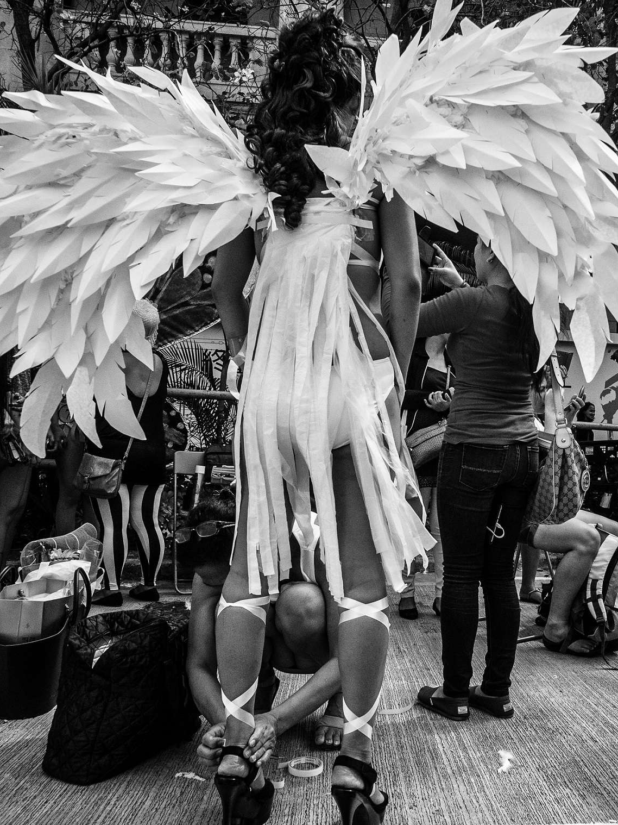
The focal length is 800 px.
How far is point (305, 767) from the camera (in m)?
2.53
